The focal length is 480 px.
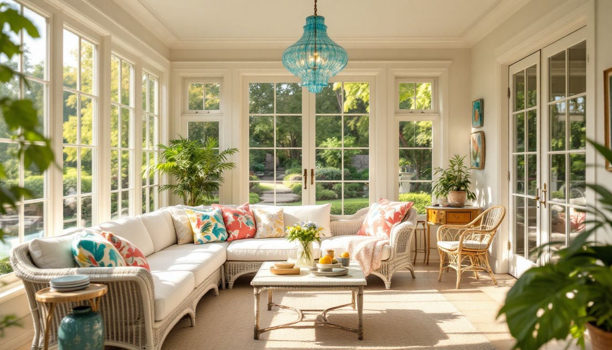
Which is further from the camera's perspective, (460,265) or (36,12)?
(460,265)

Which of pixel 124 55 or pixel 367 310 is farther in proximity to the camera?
pixel 124 55

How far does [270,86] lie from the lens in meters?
6.74

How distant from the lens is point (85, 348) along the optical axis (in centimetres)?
266

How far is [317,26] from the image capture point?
14.4 ft

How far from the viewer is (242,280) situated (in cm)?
554

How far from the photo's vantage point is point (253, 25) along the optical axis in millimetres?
5855

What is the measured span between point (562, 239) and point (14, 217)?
14.7 feet

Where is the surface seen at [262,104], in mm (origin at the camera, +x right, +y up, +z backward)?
(-607, 982, -6758)

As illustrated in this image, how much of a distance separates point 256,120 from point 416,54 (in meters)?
2.37

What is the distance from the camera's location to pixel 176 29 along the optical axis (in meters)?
6.02

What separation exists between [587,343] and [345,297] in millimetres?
2037

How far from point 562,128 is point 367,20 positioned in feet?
8.08

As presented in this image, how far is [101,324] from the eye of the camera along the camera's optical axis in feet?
9.08

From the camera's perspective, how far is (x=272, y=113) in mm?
6738

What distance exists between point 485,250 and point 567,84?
184cm

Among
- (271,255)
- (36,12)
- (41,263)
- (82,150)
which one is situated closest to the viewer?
(41,263)

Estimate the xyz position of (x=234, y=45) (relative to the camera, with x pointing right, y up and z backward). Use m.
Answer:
(-0.97, 1.76, -6.56)

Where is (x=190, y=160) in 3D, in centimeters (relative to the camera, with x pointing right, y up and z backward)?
(-146, 19, -611)

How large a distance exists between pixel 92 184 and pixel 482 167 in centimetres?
446

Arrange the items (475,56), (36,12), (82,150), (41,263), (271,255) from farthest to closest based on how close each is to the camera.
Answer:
(475,56) → (271,255) → (82,150) → (36,12) → (41,263)

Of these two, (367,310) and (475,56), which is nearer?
(367,310)

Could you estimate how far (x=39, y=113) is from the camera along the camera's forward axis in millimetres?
3646
